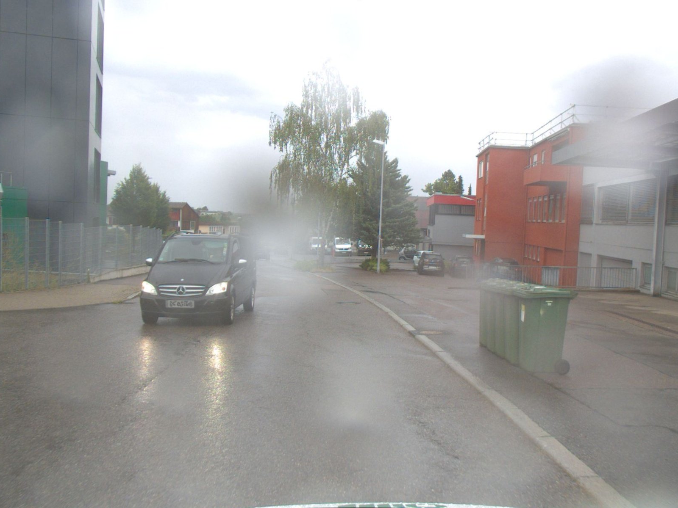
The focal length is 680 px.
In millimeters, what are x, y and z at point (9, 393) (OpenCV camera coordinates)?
(-3530, 1417, 7423)

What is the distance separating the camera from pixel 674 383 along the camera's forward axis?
8.10 metres

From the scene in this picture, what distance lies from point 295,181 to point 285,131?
4.24 metres

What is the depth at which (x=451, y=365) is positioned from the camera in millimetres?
9567

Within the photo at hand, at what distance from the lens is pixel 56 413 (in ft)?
20.9

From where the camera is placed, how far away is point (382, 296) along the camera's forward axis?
74.2 ft

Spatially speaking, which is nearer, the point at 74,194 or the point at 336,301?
the point at 336,301

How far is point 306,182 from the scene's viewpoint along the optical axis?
46999mm

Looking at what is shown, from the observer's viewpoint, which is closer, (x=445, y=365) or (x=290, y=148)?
(x=445, y=365)

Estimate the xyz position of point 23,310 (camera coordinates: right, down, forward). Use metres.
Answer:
(-7.78, 1.33, 17.09)

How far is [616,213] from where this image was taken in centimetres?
3628

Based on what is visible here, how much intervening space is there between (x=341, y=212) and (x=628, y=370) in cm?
4226

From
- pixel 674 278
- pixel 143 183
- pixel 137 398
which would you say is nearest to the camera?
pixel 137 398

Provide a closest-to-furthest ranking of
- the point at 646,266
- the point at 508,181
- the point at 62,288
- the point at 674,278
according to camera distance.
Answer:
the point at 62,288 → the point at 674,278 → the point at 646,266 → the point at 508,181

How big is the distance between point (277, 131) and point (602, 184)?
23.4 meters

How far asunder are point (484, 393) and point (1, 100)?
1394 inches

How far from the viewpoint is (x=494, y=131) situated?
5227cm

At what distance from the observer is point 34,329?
1295 cm

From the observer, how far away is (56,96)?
36.6m

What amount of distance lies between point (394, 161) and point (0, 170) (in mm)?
26950

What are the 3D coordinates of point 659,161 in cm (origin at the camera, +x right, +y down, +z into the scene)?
(1273, -350, 2684)

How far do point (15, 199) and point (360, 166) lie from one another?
23.3 meters

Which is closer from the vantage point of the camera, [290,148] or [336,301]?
[336,301]
